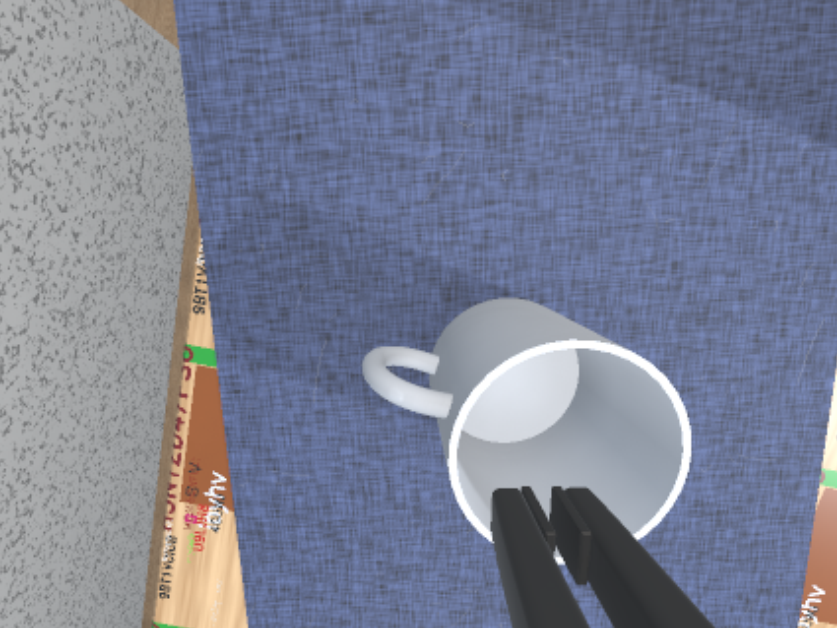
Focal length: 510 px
Tell me whether the mug sits left of the fingers. True or false?
Answer:
false
Fingertips to pixel (371, 284): how far? Use m.
Answer:
0.178
does pixel (260, 140) fall within 0.6 metres of gripper tips
True or false?
Answer:
true
In the end effector's frame, what displacement reaches pixel (704, 138)? Use m.
Answer:
right by 0.125, up by 0.110, forward by 0.166
